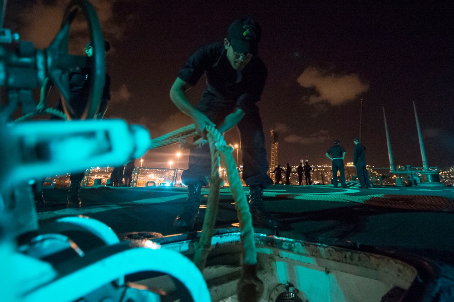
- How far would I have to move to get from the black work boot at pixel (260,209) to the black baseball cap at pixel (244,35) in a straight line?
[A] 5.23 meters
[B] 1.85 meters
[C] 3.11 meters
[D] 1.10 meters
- [D] 1.10 meters
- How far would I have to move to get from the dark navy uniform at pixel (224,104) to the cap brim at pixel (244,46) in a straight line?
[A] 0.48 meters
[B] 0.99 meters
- [A] 0.48 meters
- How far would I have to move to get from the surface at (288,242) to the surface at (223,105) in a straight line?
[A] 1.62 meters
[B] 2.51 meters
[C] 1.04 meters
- [C] 1.04 meters
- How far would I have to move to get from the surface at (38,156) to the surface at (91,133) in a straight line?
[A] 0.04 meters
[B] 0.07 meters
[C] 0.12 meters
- [C] 0.12 meters
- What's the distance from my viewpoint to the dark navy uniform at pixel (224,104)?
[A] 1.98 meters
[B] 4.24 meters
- [A] 1.98 meters
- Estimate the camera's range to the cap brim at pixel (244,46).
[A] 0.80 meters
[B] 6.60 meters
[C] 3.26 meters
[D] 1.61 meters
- [D] 1.61 meters
